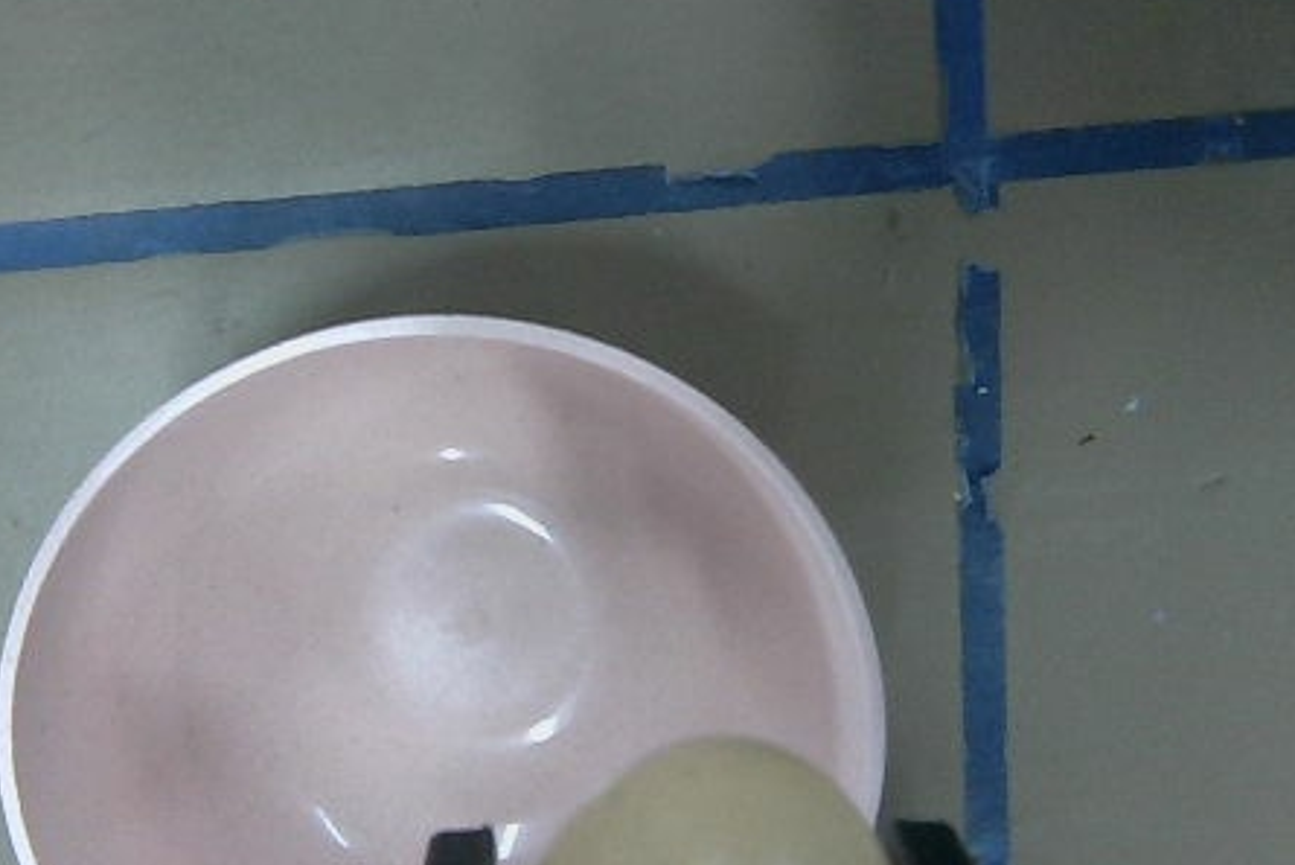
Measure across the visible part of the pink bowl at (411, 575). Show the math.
Actual size: about 14.2 cm
Opposite edges: (8, 811), (797, 488)
Apparent size = sqrt((797 - 8)^2 + (811 - 488)^2) = 853 px
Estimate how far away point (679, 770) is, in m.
0.15
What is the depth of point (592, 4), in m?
0.27
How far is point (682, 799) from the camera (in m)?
0.14
